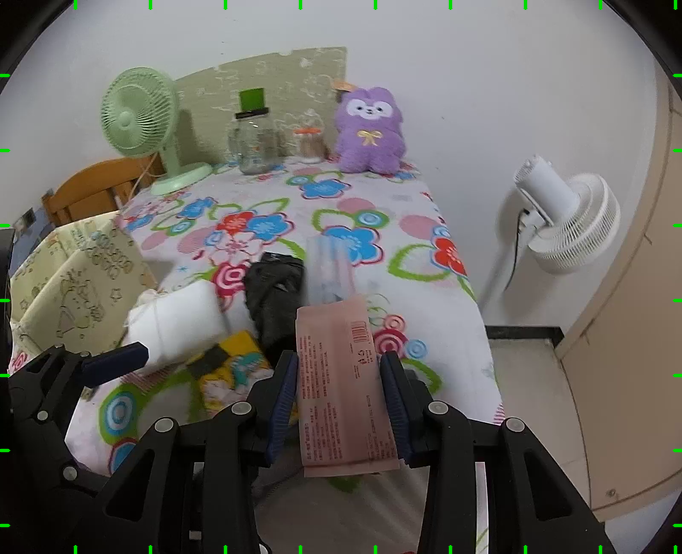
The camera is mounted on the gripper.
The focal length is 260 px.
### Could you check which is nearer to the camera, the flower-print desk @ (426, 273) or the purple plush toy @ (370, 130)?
flower-print desk

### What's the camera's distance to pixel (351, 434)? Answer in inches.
3.7

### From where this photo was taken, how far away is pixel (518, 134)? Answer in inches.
18.3

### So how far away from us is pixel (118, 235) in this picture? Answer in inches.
6.9

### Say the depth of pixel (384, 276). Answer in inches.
9.7

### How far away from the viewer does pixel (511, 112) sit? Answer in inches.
16.9

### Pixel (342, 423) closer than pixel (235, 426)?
no

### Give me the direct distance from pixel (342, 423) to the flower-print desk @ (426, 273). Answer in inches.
7.4

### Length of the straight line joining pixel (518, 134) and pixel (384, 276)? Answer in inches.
24.1

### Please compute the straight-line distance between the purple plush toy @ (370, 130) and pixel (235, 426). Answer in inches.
19.9

